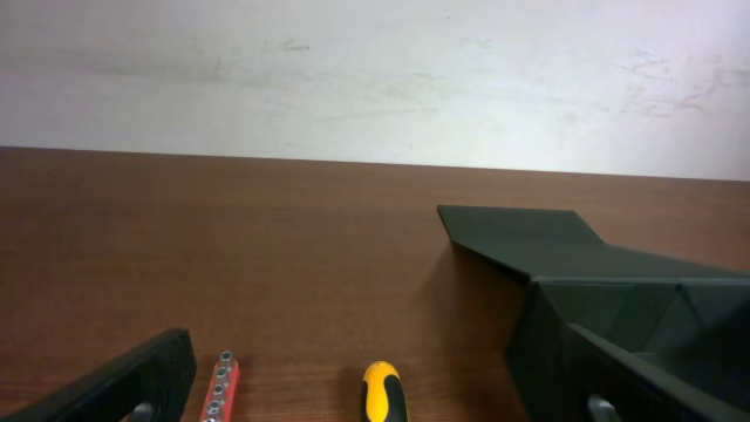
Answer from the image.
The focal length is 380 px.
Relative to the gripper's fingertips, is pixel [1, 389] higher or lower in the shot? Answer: lower
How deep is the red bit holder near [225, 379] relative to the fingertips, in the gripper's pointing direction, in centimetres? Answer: 10.8 centimetres
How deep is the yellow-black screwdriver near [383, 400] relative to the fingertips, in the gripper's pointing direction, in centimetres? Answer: 8.9 centimetres
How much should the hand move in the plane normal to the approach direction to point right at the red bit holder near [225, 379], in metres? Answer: 0.101 metres to the left, then 0.140 metres down
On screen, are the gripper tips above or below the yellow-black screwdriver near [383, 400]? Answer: above
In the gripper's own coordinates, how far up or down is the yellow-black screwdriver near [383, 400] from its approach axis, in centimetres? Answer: 13.6 centimetres down
